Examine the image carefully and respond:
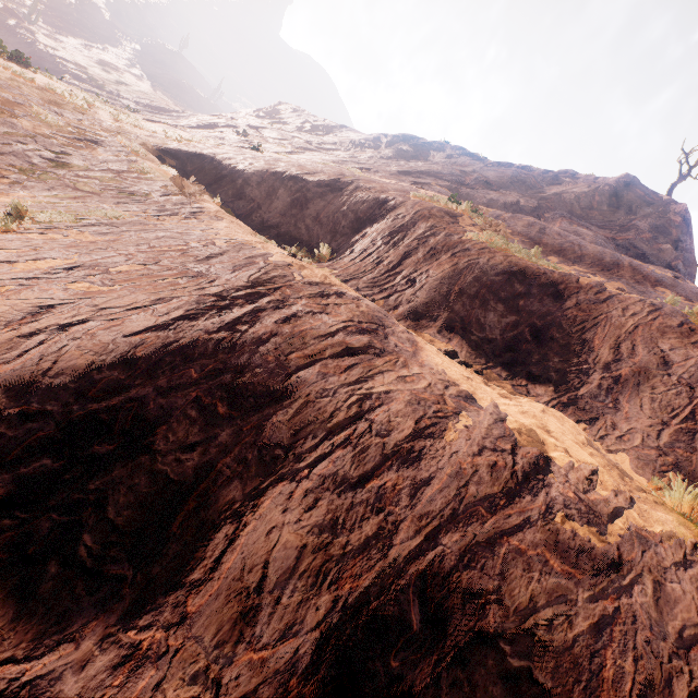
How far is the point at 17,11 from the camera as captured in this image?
2115 inches

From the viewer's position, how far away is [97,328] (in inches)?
157

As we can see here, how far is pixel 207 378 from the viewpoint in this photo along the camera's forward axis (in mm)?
3742

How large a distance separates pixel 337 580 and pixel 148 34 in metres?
115

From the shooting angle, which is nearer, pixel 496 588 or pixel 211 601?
pixel 496 588

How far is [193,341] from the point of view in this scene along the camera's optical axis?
3.94 metres

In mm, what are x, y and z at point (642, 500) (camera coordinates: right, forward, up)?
(2658, 3156, -1366)

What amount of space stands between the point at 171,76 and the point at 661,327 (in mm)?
93008

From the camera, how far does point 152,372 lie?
3719 millimetres

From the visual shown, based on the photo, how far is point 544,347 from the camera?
291 inches

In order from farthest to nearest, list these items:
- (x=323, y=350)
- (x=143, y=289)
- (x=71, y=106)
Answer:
(x=71, y=106) > (x=143, y=289) > (x=323, y=350)

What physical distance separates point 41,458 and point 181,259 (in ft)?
12.3

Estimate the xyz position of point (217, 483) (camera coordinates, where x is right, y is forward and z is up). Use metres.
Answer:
(-1.19, 3.17, -1.22)

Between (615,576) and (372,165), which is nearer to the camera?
(615,576)

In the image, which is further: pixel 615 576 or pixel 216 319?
pixel 216 319

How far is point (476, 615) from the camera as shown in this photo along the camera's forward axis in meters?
2.31

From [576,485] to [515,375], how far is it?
4161 millimetres

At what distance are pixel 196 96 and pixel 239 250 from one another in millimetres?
87386

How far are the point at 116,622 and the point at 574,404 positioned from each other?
690 cm

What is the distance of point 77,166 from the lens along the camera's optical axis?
9914 millimetres

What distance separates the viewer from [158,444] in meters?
3.38

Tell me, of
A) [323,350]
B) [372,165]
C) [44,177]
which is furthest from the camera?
[372,165]

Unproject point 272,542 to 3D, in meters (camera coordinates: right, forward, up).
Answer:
(-0.61, 2.76, -1.53)
